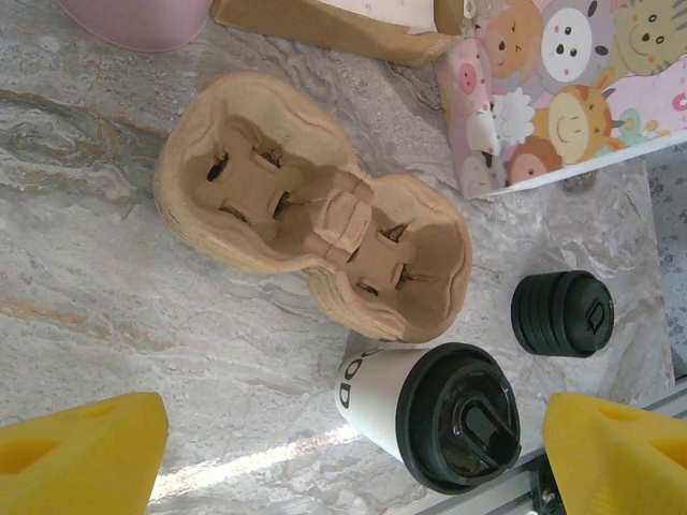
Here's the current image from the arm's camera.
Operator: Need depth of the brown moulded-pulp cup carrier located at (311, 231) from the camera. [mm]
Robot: 257 millimetres
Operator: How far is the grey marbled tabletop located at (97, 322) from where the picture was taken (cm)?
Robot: 26.0 centimetres
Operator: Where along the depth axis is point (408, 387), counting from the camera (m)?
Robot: 0.244 metres
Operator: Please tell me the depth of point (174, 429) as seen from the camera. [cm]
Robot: 27.6 centimetres
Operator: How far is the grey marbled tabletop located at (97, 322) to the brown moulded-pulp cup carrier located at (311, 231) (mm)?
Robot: 146 millimetres
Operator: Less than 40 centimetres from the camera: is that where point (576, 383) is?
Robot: no
